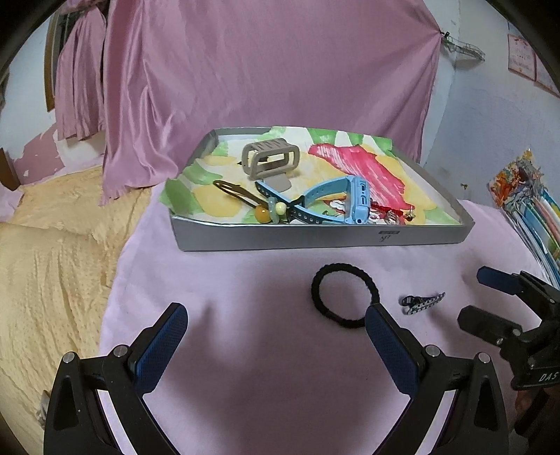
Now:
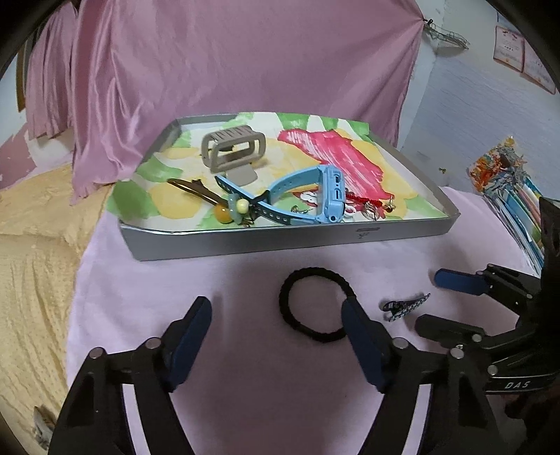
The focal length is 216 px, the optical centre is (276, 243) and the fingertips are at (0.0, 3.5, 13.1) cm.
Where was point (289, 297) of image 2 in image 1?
[319, 287]
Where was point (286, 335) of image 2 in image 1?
[316, 320]
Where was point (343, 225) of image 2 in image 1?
[368, 226]
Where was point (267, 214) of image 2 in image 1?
[302, 216]
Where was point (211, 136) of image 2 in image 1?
[251, 146]
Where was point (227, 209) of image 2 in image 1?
[267, 210]
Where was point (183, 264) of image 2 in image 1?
[226, 256]
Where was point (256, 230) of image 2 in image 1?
[294, 227]
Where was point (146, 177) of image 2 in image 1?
[190, 179]
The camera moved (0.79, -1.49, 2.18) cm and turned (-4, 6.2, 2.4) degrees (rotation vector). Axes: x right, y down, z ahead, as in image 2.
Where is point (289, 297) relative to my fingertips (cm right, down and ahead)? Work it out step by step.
Match in image 1: (319, 287)
Lens distortion: small
With the camera's turn undone = (319, 287) rotated by (4, -6.2, -2.4) degrees = (296, 270)
Disparity in y = 270 - 297 = -27 px
Pixels from centre = 270 - 243 = 27 px
Depth = (focal length * move down - pixels from centre * move ahead) / disparity = (216 * (-1.49) - 27 * 2.18) / (-27) = (-321.84 - 58.86) / (-27) = -380.7 / (-27) = 14.1 cm
Right of the camera = (x - centre x) * depth / focal length = (289 - 276) * 14.1 / 216 = 0.8 cm
Down from the camera = (y - centre y) * depth / focal length = (297 - 243) * 14.1 / 216 = 3.5 cm
From the fingertips = (right, down, depth) - fingertips = (0.8, 3.5, 14.1) - (0.0, 3.5, 13.1) = (0.8, 0.0, 1.0) cm
Between the fingers? maybe
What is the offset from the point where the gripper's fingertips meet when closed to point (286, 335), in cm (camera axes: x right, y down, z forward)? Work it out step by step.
Match in image 1: (316, 320)
Lens distortion: small
With the camera's turn undone = (316, 320) rotated by (4, -6.2, -2.4) degrees = (294, 301)
Disparity in y = 301 - 335 = -34 px
Pixels from centre = 301 - 243 = 58 px
Depth = (focal length * move down - pixels from centre * move ahead) / disparity = (216 * (-1.49) - 58 * 2.18) / (-34) = (-321.84 - 126.44) / (-34) = -448.28 / (-34) = 13.2 cm
Right of the camera: about 0.6 cm
Down from the camera: about 6.0 cm
From the fingertips = (right, down, depth) - fingertips = (0.6, 6.0, 13.2) - (0.0, 3.5, 13.1) = (0.6, 2.5, 0.1) cm
Between the fingers? no
